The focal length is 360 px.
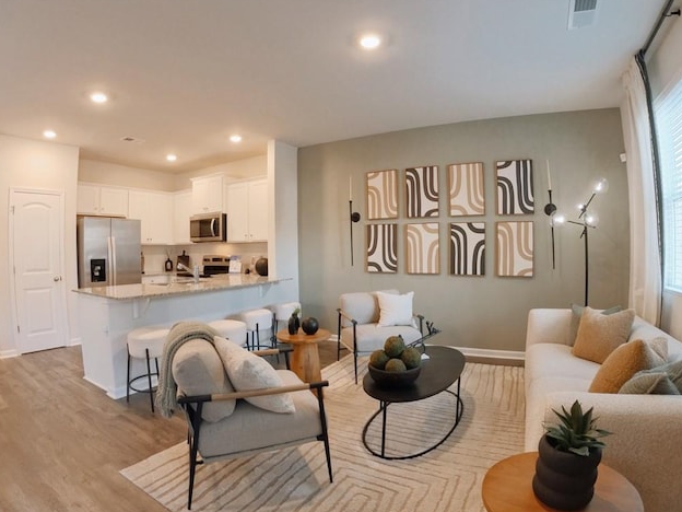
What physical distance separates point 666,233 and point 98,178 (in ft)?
24.0

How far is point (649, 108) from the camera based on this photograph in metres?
2.89

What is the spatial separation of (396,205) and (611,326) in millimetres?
2700

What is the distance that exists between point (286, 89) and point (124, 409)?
3.17 metres

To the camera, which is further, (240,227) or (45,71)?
(240,227)

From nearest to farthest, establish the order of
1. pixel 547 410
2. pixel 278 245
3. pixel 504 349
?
pixel 547 410
pixel 504 349
pixel 278 245

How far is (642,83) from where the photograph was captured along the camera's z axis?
2.88 m

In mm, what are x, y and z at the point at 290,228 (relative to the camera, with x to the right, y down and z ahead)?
(-739, -405, 5231)

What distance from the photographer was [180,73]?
3006mm

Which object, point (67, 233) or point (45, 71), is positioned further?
point (67, 233)

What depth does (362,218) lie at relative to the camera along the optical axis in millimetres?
4948

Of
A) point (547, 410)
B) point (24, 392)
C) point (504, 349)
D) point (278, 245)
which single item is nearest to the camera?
point (547, 410)

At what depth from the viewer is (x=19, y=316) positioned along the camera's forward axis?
4.60 metres

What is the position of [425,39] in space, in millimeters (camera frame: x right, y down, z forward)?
(611, -1560, 2617)

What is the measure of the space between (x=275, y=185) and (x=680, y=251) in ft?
13.8

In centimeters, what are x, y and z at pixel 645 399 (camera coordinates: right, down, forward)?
(121, 57, 145)

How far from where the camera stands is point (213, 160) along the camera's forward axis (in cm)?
597

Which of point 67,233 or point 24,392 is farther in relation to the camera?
point 67,233

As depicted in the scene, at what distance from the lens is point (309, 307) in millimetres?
5320

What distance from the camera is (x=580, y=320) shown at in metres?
2.87

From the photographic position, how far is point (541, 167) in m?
4.04

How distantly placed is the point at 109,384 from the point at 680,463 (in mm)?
3992

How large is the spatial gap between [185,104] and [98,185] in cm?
314
